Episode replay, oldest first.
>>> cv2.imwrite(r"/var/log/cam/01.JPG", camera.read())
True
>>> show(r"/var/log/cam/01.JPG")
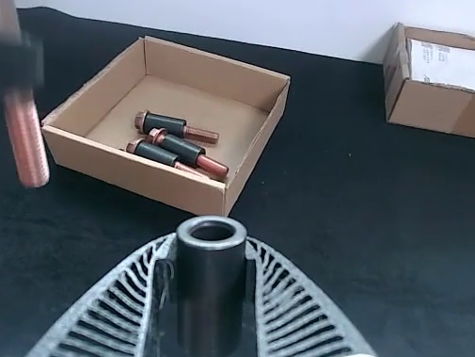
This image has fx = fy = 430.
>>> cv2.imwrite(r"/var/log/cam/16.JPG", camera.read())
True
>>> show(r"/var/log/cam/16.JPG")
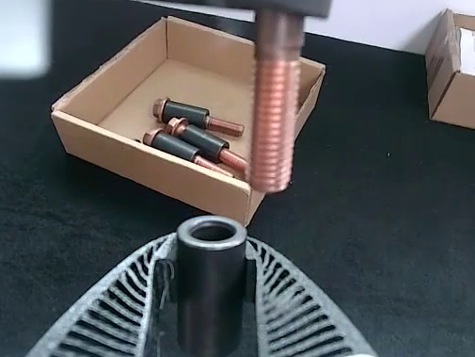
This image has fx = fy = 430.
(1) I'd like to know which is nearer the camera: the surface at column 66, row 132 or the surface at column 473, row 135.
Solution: The surface at column 66, row 132 is closer to the camera.
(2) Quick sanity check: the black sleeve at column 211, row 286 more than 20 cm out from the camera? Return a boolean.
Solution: False
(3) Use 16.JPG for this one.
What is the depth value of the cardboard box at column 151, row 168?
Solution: Looks like 28.9 cm.
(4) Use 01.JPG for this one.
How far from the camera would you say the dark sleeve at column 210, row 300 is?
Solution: Looks like 11.8 cm.
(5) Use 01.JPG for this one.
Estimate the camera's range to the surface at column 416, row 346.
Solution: Roughly 27.7 cm.
